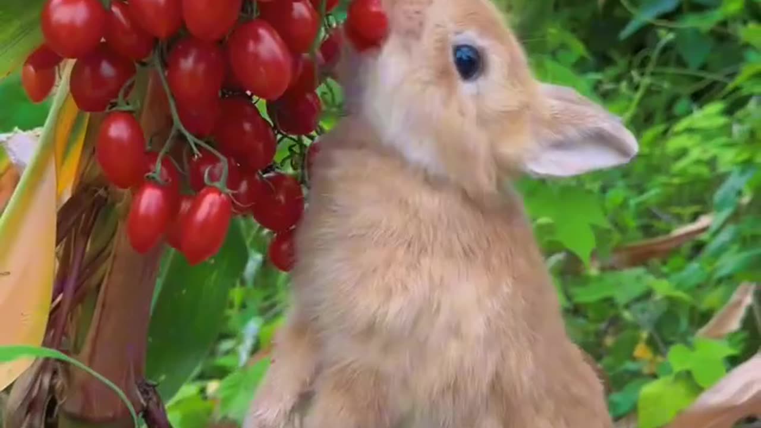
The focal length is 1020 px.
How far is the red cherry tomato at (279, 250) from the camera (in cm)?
58.3
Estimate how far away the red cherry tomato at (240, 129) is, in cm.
50.6
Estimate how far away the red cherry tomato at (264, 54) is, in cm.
45.5
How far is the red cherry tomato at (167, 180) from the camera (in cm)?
48.6
